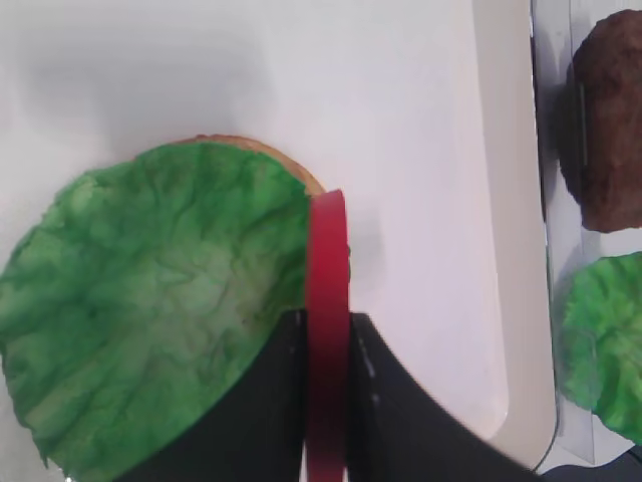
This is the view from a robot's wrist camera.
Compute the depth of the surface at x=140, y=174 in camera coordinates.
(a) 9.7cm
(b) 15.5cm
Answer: (b) 15.5cm
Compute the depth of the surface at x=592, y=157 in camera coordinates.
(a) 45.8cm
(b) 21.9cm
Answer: (b) 21.9cm
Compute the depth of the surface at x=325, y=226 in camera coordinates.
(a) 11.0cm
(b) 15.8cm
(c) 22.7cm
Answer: (a) 11.0cm
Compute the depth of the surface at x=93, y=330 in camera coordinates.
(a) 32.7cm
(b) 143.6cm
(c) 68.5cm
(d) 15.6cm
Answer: (d) 15.6cm
